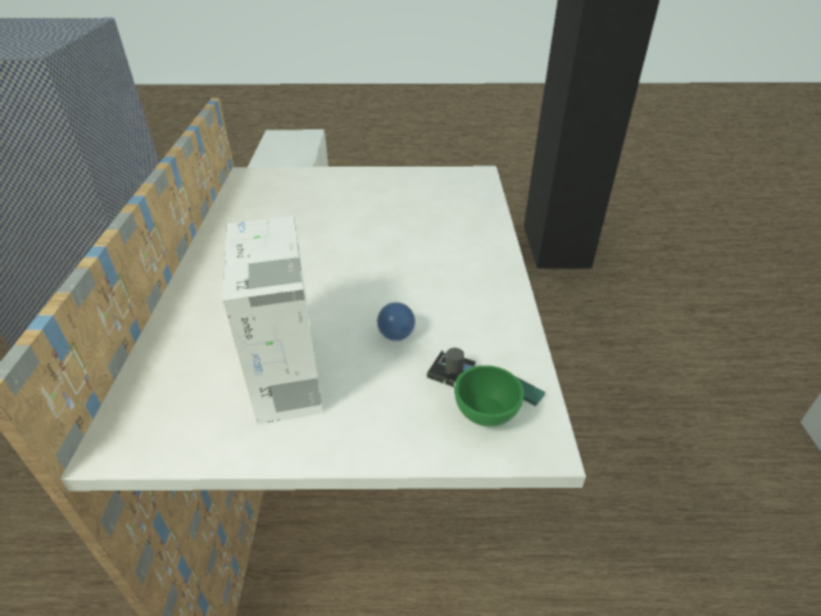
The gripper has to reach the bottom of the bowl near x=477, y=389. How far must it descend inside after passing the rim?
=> 4.4 cm
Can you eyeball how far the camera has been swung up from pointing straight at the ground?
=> 51 deg
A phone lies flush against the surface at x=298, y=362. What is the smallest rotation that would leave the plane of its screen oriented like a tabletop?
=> 90 deg
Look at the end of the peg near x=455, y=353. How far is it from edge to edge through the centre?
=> 2.9 cm
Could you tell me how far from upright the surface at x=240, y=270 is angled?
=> 90 deg
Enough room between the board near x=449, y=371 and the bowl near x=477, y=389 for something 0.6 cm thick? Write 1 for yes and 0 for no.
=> 1
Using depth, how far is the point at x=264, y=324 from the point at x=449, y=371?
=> 31.5 cm
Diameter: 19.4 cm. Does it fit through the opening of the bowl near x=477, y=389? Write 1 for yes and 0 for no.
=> 0
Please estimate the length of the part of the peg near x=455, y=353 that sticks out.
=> 3.0 cm
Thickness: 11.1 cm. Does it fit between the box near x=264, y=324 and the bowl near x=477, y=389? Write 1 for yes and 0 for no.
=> 1
